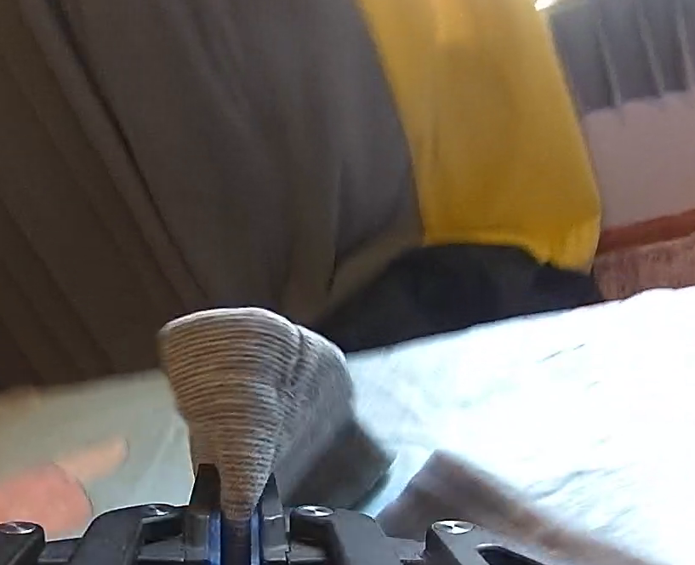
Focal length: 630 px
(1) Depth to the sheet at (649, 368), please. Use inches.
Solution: The depth is 10.4in.
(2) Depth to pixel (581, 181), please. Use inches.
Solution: The depth is 39.4in.
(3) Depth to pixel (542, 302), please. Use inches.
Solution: The depth is 33.1in.
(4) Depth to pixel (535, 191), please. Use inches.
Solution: The depth is 40.4in.
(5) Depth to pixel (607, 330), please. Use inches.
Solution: The depth is 11.9in.
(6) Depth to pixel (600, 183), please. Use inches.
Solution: The depth is 41.5in.
